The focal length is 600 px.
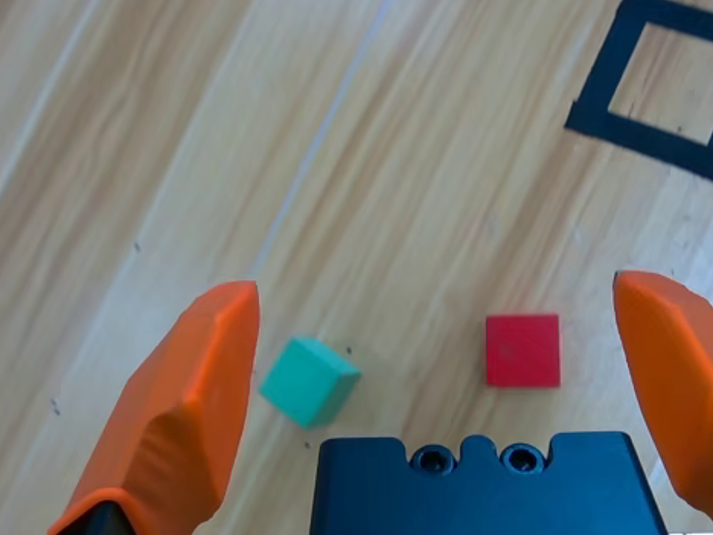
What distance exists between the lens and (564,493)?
0.076 meters

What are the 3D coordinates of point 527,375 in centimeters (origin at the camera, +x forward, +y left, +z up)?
(31.8, -9.3, -5.8)

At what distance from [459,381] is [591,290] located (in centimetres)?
9.8

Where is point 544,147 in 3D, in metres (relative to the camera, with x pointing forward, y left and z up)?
(0.374, -0.120, 0.077)

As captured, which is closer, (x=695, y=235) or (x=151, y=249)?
(x=695, y=235)

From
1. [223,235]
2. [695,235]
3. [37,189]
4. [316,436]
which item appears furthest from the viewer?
[37,189]

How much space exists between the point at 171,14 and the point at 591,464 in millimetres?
499

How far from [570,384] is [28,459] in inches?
15.57

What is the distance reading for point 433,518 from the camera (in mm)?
74

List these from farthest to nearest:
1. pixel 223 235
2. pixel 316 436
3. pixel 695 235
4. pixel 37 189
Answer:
pixel 37 189 > pixel 223 235 > pixel 316 436 > pixel 695 235

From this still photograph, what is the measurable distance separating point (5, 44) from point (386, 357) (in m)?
0.436

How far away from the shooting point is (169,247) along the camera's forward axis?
0.452m

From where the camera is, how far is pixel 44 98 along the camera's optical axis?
0.514m

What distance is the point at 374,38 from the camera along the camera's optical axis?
1.394 ft

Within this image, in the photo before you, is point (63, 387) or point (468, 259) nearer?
point (468, 259)

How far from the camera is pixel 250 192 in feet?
1.436

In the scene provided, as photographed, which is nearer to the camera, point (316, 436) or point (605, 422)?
point (605, 422)

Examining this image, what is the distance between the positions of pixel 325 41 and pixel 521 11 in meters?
0.141

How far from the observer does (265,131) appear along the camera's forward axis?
17.36 inches

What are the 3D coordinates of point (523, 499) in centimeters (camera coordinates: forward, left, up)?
(7.5, -2.1, -3.0)

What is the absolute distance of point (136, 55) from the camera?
490mm

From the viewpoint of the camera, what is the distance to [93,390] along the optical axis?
0.454 metres

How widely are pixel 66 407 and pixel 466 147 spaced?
0.348 m
